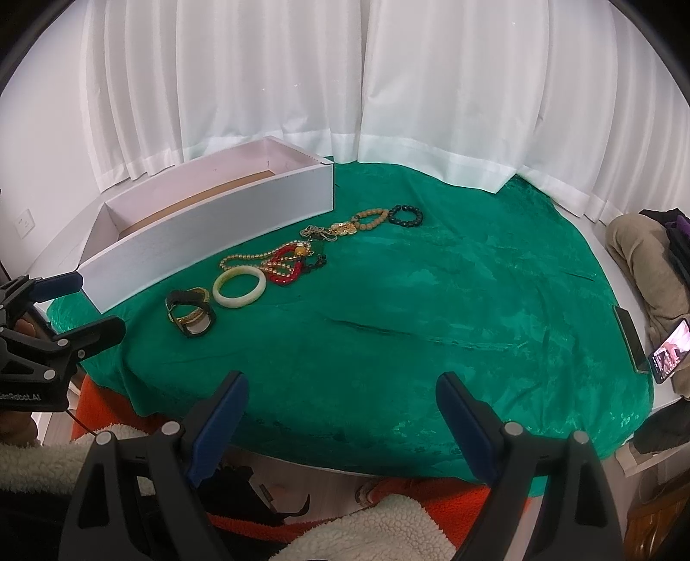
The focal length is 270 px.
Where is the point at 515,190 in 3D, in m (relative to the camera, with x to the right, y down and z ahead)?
(0.517, -0.314, 0.619)

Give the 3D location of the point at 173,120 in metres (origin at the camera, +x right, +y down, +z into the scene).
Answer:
(-0.593, -0.619, 0.635)

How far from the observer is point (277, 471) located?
0.68 m

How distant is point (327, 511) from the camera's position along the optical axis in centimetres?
59.7

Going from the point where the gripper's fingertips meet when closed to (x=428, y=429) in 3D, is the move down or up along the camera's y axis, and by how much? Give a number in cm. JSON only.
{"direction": "down", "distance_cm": 9.5}

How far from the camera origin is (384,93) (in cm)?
53.1

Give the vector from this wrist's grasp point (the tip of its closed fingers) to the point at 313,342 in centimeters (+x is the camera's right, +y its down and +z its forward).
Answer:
(-3.3, 1.6, 16.5)

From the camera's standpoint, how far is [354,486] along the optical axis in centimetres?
65.2

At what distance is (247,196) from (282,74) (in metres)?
0.49

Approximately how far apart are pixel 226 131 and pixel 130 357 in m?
0.76

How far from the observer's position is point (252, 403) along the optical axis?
0.25m

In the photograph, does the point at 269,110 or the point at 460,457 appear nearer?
the point at 460,457

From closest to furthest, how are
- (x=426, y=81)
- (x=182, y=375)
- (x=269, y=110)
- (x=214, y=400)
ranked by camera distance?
(x=214, y=400) < (x=182, y=375) < (x=426, y=81) < (x=269, y=110)

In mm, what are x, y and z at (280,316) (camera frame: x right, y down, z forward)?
(-74, 25, 319)

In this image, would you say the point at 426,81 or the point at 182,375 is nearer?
the point at 182,375

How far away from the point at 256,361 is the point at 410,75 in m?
0.72

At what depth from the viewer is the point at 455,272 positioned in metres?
0.38

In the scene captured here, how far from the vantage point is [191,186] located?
55.3 centimetres

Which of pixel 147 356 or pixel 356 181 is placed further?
pixel 356 181

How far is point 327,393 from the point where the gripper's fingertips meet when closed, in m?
0.14

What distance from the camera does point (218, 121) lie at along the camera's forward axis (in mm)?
679

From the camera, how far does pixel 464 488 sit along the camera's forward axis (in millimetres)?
228

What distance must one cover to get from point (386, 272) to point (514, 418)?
259 mm

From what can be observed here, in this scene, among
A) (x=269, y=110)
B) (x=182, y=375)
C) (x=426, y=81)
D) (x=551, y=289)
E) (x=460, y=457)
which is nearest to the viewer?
(x=460, y=457)

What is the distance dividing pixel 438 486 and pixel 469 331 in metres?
0.20

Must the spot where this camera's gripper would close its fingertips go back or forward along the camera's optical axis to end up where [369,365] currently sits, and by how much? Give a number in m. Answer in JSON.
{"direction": "forward", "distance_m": 0.147}

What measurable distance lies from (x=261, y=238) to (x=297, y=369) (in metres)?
0.26
